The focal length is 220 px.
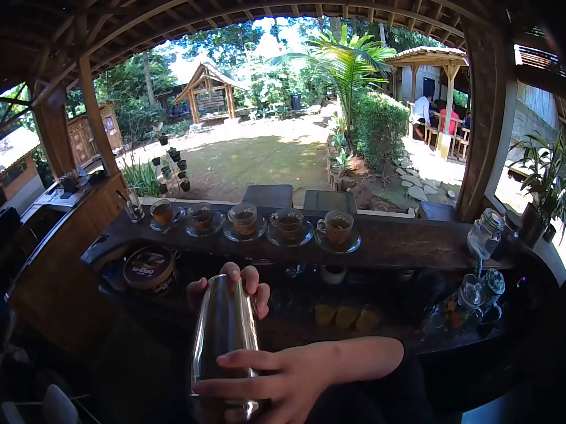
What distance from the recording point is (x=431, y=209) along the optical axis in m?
1.146

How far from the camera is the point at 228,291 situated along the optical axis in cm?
22.5

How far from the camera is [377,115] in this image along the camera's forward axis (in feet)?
7.868

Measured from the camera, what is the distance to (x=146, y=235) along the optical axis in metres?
0.686

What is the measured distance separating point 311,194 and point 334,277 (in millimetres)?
744

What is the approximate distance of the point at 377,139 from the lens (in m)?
2.636

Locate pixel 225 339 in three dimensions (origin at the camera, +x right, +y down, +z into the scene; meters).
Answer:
(-0.055, 0.128, 0.186)

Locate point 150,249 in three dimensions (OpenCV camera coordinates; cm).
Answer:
(-47.6, 13.5, 67.4)

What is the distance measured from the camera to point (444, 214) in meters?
1.093

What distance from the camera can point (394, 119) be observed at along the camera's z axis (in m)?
2.424

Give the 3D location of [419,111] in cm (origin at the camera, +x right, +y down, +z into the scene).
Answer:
(338.8, -246.0, 412.5)

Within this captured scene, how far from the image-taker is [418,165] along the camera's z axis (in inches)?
135.36

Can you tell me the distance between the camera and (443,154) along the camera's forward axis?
11.591ft

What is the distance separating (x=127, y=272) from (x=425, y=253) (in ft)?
3.223
